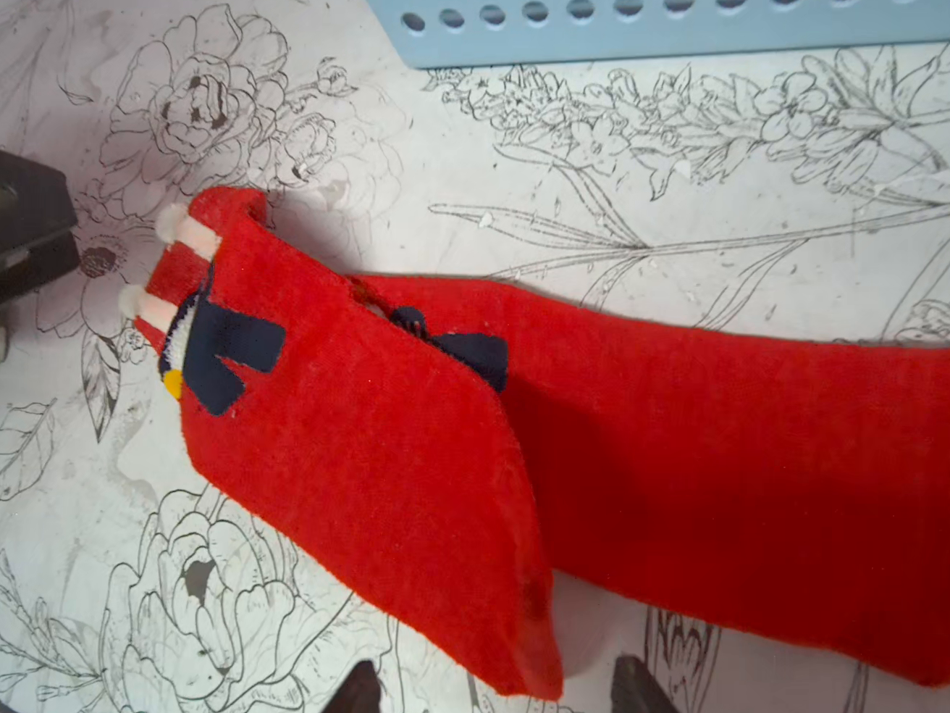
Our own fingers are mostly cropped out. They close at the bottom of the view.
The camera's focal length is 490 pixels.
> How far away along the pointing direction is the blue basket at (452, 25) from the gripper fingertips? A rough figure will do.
about 15 centimeters
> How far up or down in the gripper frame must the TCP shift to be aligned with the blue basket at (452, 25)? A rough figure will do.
up: 12 centimeters
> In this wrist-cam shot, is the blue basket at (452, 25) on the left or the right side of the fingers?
left
